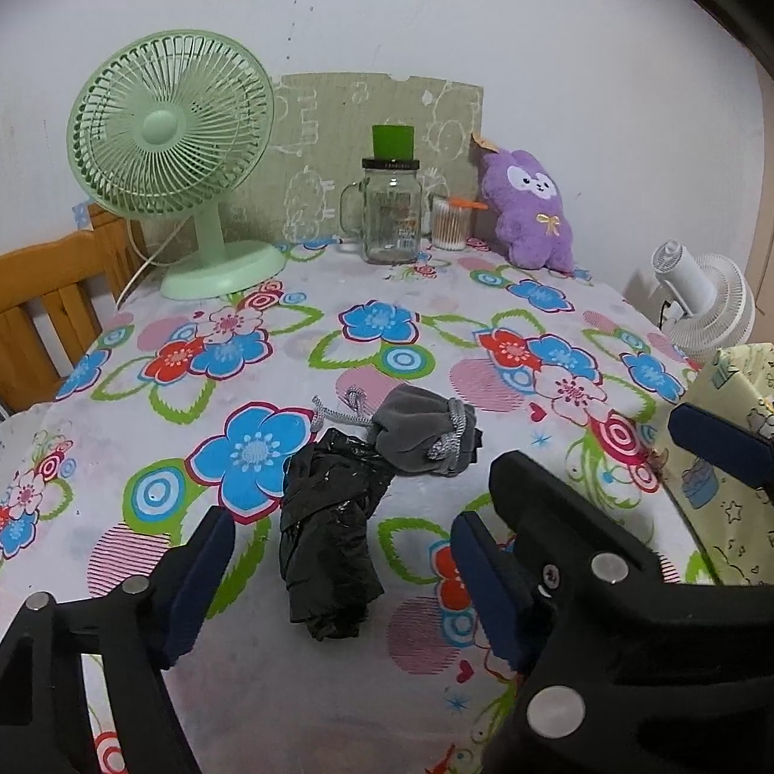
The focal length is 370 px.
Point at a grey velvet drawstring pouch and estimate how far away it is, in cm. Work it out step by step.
Pixel: (420, 431)
Endpoints: (370, 420), (477, 451)
Size in the image = sqrt((477 - 370)^2 + (451 - 420)^2) = 111 px
Real size: about 5.8 cm
Distance from the camera = focal length * real size / size in the image = 370 * 5.8 / 111 = 19.3 cm
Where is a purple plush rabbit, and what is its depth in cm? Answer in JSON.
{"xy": [533, 208], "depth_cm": 40.5}
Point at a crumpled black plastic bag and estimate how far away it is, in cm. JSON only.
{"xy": [328, 536], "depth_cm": 14.4}
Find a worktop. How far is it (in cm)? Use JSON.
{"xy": [396, 702], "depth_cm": 11.6}
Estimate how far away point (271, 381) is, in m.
0.271
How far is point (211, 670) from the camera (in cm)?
12.6
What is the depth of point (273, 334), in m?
0.321
